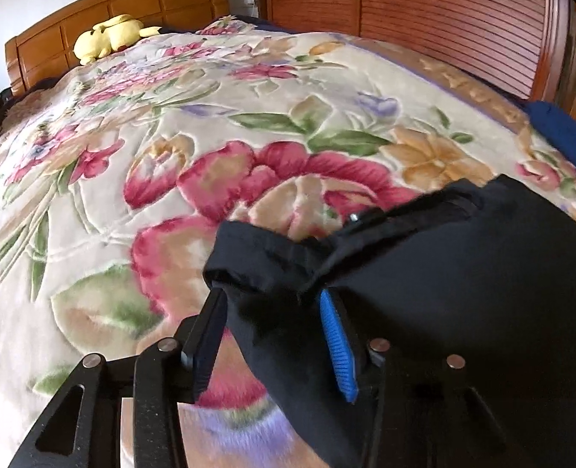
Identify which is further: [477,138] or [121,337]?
[477,138]

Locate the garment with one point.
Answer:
(472, 285)

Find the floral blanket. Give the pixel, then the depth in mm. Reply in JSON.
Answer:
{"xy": [151, 157], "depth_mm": 247}

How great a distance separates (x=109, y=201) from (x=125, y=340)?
5.64 inches

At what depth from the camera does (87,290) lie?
0.146 m

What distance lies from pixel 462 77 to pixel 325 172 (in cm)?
40.9

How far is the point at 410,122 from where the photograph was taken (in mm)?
297

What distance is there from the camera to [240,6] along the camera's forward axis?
109.9cm

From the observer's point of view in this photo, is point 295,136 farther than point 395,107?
No

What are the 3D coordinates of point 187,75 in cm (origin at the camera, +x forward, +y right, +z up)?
(43.4, -19.7, 31.9)

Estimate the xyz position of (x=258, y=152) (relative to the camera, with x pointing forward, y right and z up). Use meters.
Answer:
(0.248, -0.028, 0.079)

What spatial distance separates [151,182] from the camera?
22.0 centimetres

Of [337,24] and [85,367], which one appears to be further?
[337,24]

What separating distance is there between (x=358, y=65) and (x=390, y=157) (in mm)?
284

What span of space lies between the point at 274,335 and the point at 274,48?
0.624 metres

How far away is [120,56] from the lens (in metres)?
0.730

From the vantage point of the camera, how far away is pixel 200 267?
0.164 m

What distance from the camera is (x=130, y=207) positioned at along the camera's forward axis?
0.200 metres

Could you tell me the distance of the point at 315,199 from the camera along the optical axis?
0.680 ft
